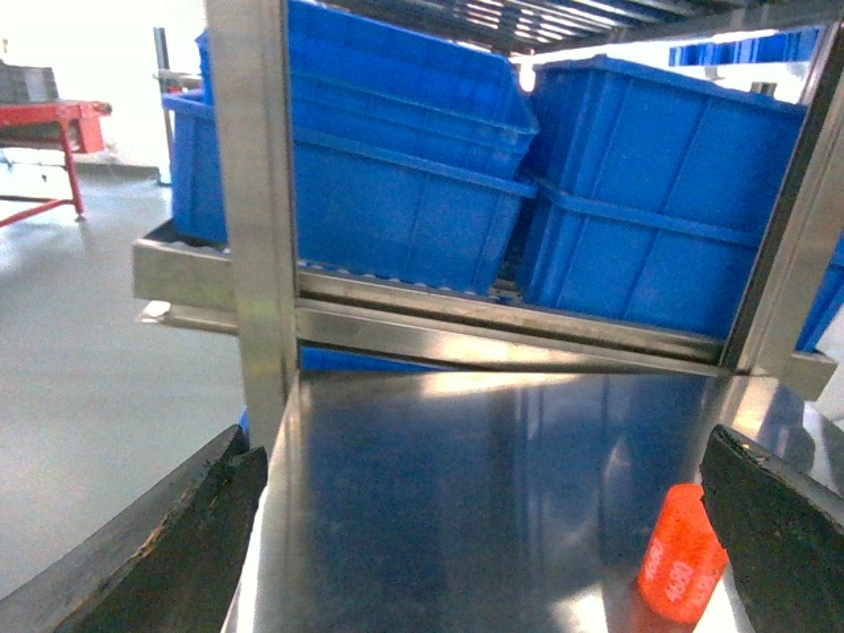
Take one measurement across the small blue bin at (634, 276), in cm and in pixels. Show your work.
True size ≈ 15.2 cm
Edge pixels: (625, 320), (649, 213)
Apparent size = √((649 - 625)² + (320 - 213)²) = 110 px
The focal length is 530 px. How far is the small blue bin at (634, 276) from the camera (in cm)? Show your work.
Distance = focal length · true size / apparent size = 530 · 15.2 / 110 = 73.2 cm
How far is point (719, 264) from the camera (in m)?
0.705
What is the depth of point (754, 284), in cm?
65.7
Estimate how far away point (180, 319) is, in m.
0.651
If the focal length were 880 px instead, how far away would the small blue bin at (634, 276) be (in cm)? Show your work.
Distance = focal length · true size / apparent size = 880 · 15.2 / 110 = 121.6 cm
